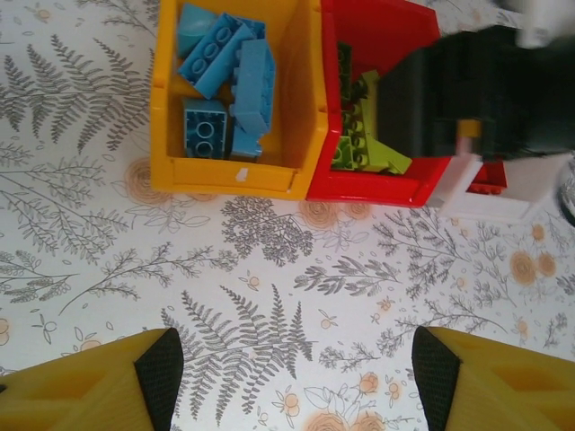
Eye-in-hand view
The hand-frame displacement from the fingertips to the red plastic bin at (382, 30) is 8.6 cm to the right, 8.6 cm up and 31.2 cm forward.
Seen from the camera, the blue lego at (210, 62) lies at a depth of 28.5 cm.
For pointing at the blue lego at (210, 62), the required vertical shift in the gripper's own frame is up.
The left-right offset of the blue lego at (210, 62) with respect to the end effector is 6.8 cm to the left.
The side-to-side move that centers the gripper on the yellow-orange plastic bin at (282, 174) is 0.9 cm to the left.
